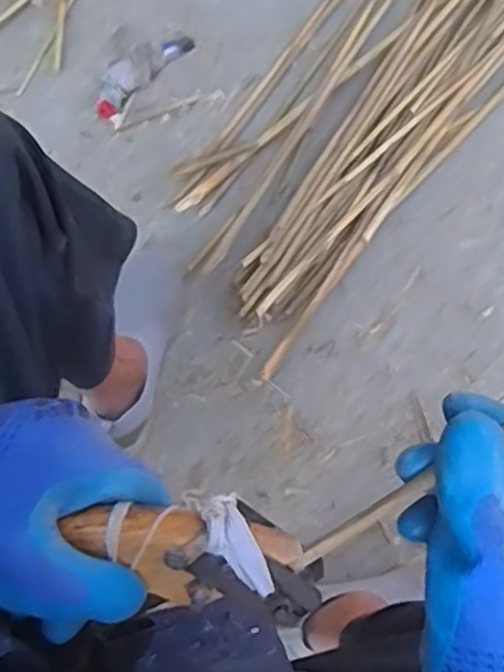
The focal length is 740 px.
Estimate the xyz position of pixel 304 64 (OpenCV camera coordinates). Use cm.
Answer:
(7.1, -36.7, 99.9)

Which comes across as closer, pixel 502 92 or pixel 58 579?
pixel 58 579

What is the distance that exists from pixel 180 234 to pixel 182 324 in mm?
117

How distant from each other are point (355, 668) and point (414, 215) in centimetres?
63.5

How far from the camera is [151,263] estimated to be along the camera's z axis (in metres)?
0.929

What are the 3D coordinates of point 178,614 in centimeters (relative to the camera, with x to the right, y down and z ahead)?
(-4.2, 16.1, 42.8)

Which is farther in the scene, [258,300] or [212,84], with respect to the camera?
[212,84]

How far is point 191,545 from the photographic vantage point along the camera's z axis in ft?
0.987

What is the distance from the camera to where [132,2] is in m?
1.017

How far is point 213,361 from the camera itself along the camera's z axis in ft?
3.042

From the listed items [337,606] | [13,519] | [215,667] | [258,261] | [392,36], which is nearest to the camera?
[13,519]

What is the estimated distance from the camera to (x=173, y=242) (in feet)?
3.092

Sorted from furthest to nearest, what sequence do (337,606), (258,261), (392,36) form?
(392,36)
(258,261)
(337,606)

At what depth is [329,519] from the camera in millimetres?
889

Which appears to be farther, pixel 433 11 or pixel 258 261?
pixel 433 11

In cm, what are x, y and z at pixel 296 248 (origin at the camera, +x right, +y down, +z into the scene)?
(5.4, -10.6, 89.1)

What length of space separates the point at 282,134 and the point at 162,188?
171 millimetres

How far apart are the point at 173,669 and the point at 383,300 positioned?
2.015 feet

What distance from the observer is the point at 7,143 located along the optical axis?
47.9 cm

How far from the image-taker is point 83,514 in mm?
306

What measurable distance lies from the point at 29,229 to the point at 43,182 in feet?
0.144

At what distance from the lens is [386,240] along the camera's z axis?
0.968 m

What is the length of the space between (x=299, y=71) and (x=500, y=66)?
272mm
